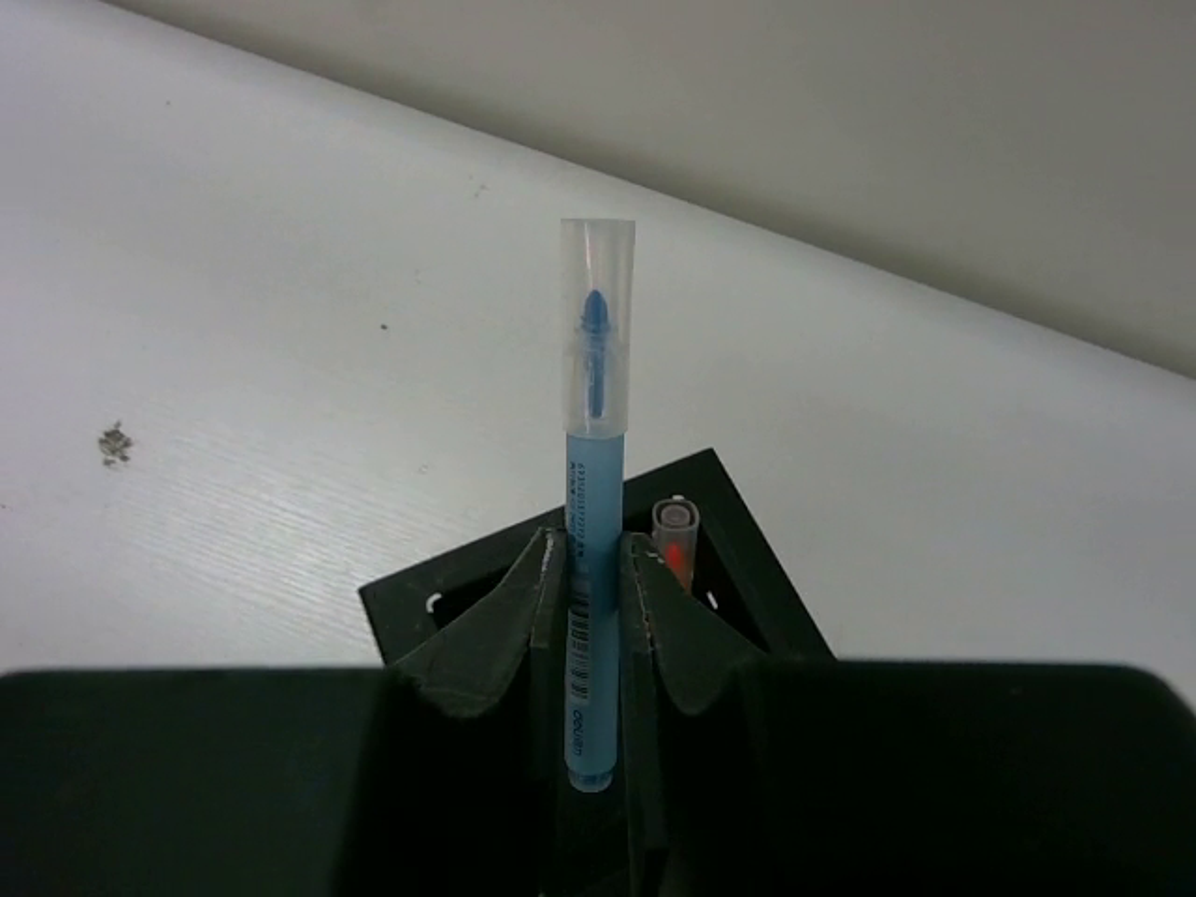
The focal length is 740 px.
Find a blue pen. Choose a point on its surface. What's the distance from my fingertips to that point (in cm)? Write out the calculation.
Where the fingertips would meet: at (592, 548), depth ≈ 14.9 cm
Blue pen: at (595, 247), depth ≈ 13.5 cm
Forward = object depth - fingertip depth = 13.5 - 14.9 = -1.4 cm
Right of the fingertips ≈ 0.1 cm
Down from the fingertips ≈ -5.7 cm
Straight-line distance = √(forward² + right² + down²) = √((-1.4)² + 0.1² + (-5.7)²) = 5.9 cm
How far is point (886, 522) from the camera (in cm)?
35.4
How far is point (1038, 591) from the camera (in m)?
0.346
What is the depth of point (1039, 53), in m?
0.307
